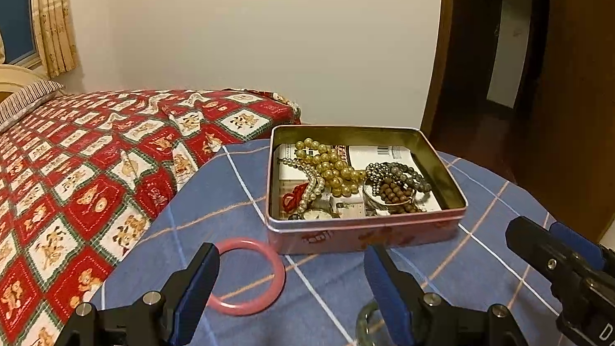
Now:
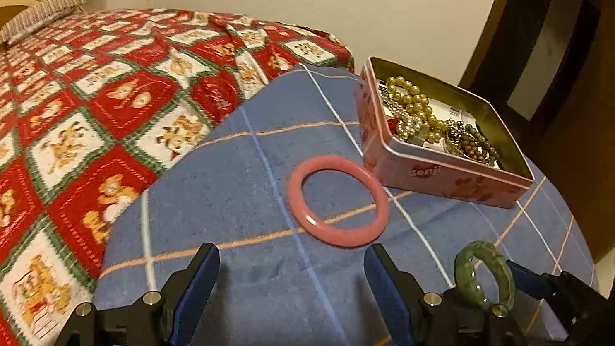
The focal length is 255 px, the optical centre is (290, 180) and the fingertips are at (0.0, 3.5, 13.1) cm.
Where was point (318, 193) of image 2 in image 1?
[224, 272]
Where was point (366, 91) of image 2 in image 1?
[269, 166]
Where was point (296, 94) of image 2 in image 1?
[214, 181]
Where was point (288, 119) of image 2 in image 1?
[203, 210]
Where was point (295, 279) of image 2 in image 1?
[198, 342]
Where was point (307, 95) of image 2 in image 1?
[224, 180]
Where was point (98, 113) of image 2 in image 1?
[71, 219]
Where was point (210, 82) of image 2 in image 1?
[150, 181]
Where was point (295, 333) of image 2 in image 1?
out of view
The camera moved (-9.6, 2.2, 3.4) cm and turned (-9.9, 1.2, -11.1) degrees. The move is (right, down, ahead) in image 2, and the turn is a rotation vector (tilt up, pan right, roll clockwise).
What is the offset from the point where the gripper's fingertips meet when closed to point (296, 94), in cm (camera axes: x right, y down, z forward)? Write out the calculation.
Match in image 1: (214, 181)
Lens distortion: small
With the camera's turn undone = (214, 181) rotated by (9.9, -1.2, 11.1) degrees = (212, 121)
Parallax in x = 212 - 296 = -84 px
Pixels from centre = 212 - 290 = -78 px
Depth = (focal length * move right - pixels from centre * move ahead) / parallax = (255 * (-9.6) - (-78) * 3.4) / (-84) = (-2448 - (-265.2)) / (-84) = -2182.8 / (-84) = 26.0 cm
Right of the camera ≈ 0.6 cm
Down from the camera ≈ -9.0 cm
From the fingertips = (right, down, depth) - fingertips = (0.6, -9.0, 26.0) - (0.0, 3.5, 13.1) = (0.6, -12.5, 12.9) cm
Between the fingers? no
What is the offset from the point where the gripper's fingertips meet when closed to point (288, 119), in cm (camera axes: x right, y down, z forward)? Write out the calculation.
Match in image 1: (203, 210)
Lens distortion: small
With the camera's turn undone = (203, 210) rotated by (9.9, -1.2, 11.1) degrees = (197, 148)
Parallax in x = 197 - 288 = -91 px
Pixels from centre = 197 - 290 = -93 px
Depth = (focal length * move right - pixels from centre * move ahead) / parallax = (255 * (-9.6) - (-93) * 3.4) / (-91) = (-2448 - (-316.2)) / (-91) = -2131.8 / (-91) = 23.4 cm
Right of the camera = (x - centre x) * depth / focal length = (288 - 290) * 23.4 / 255 = -0.2 cm
Down from the camera = (y - centre y) * depth / focal length = (119 - 180) * 23.4 / 255 = -5.6 cm
From the fingertips = (right, down, depth) - fingertips = (-0.2, -5.6, 23.4) - (0.0, 3.5, 13.1) = (-0.2, -9.1, 10.3) cm
Between the fingers? no
